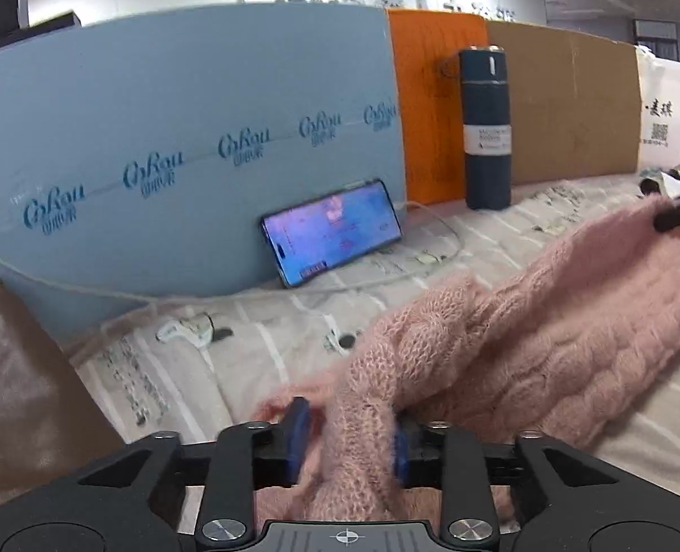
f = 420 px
Give me the direct distance from the blue foam board at (150, 153) to pixel (153, 238). Use a full sentence. The direct distance between the blue foam board at (150, 153) and pixel (153, 238) works out to 0.071m.
Give me the direct distance from pixel (591, 1) to pixel (297, 20). Use a full sentence. The direct distance between pixel (591, 1) and pixel (297, 20) works out to 6.619m.
Give me the direct distance from pixel (555, 210) to pixel (183, 10). Use a full sentence. The direct distance between pixel (555, 210) and pixel (183, 10) works out to 0.487m.
